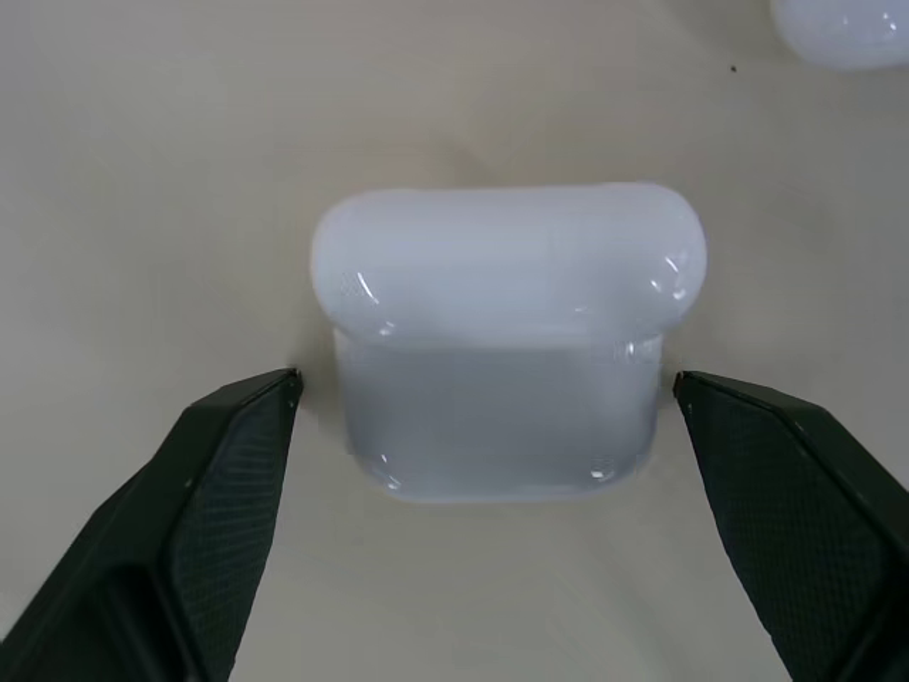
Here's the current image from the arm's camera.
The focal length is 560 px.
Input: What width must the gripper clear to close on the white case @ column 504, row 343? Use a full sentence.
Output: Width-wise, the white case @ column 504, row 343 comes in at 1.9 inches.
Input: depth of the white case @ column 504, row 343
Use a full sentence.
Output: The distance from the camera to the white case @ column 504, row 343 is 3.0 inches.
